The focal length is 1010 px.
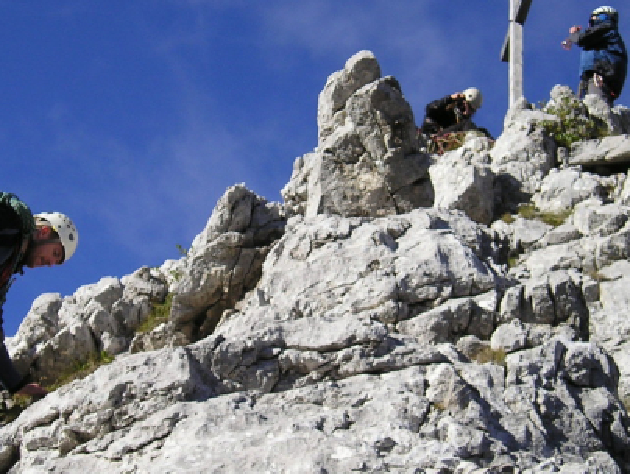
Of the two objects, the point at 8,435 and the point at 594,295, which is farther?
the point at 594,295

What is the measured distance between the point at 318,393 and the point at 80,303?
767cm

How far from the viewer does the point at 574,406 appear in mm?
9496

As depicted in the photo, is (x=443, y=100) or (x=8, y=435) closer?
(x=8, y=435)

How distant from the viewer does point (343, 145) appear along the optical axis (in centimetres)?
1870

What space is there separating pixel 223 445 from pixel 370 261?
5.24 meters

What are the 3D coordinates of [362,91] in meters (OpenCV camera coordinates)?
(0.90, -2.78, 19.37)

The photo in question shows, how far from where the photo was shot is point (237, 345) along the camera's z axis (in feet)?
31.2

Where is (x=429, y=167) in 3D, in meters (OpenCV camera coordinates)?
(2.13, -1.29, 18.91)

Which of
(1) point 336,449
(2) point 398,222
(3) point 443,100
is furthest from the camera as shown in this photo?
(3) point 443,100

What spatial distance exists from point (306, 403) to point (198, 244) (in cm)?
694

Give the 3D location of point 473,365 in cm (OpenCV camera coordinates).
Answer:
(152, 124, 975)

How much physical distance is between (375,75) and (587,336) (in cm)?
885

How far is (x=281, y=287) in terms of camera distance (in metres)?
13.2

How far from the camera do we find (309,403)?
8867 millimetres

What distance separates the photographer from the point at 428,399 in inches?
348

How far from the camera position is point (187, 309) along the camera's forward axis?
14628 millimetres

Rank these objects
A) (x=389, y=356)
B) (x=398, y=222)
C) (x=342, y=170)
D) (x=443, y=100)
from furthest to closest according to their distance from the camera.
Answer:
1. (x=443, y=100)
2. (x=342, y=170)
3. (x=398, y=222)
4. (x=389, y=356)

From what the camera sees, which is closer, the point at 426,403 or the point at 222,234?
the point at 426,403

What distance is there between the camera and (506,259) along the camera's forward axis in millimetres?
15526

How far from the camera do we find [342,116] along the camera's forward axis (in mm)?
20159

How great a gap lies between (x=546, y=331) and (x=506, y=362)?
5.32 feet

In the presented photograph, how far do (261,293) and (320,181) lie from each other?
5.35 m
